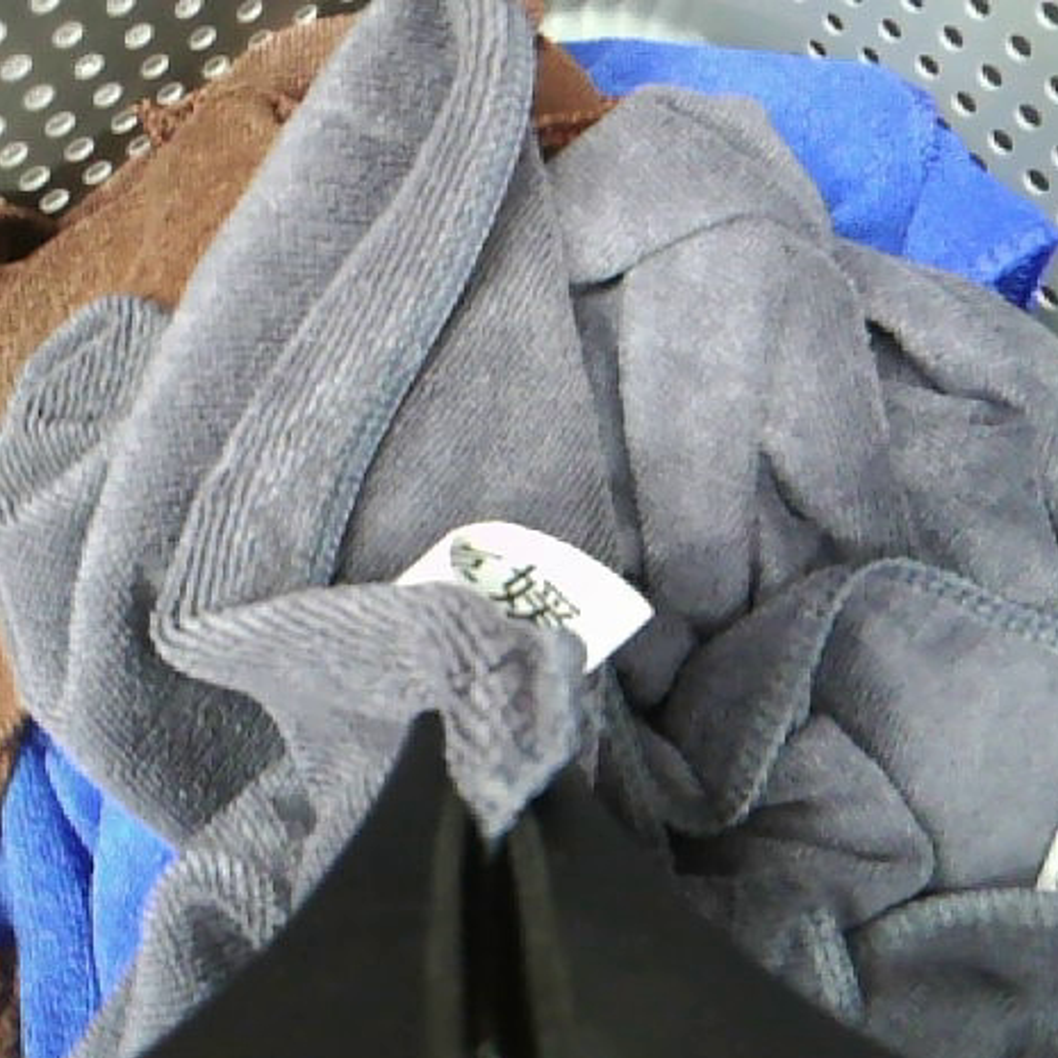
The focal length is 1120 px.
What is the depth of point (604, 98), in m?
0.21
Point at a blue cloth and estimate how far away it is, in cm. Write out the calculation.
Location: (904, 187)
Edges: (681, 43), (1045, 261)
Span in pixels = √((1045 - 681)² + (261 - 43)²) = 424 px
Actual span ≈ 8.8 cm
Depth = focal length · actual span / span in pixels = 1120 · 8.8 / 424 = 23.2 cm
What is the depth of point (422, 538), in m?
0.18
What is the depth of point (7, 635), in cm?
17.6
